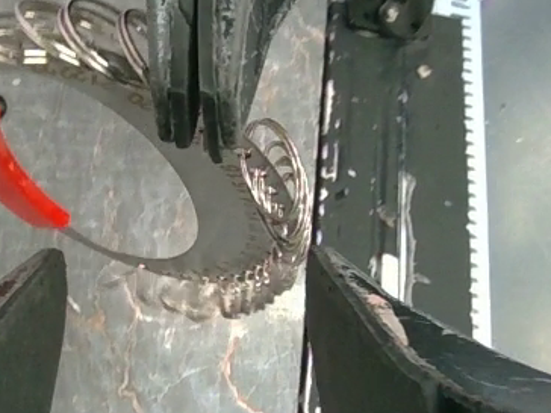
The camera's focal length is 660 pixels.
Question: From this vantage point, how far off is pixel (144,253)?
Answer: 42.9 centimeters.

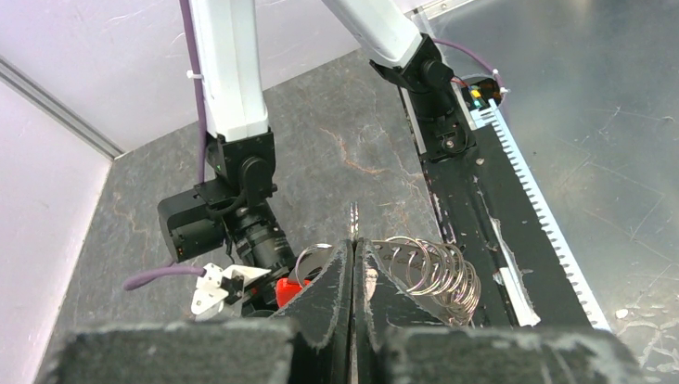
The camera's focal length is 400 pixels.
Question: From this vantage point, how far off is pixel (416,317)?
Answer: 7.8 centimeters.

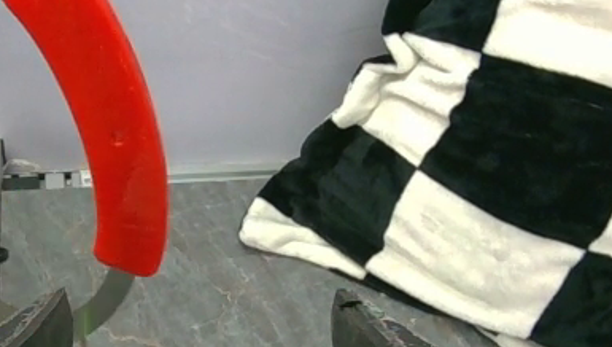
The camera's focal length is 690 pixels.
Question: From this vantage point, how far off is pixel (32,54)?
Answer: 71.1 centimeters.

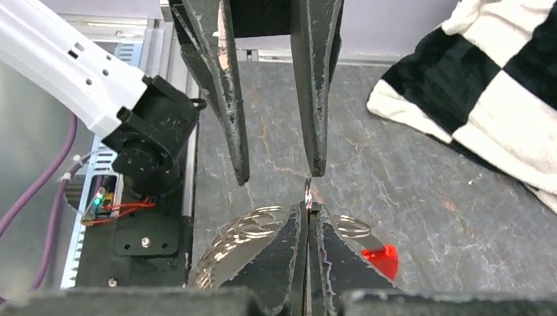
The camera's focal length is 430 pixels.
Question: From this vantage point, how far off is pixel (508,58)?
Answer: 53.1 centimeters.

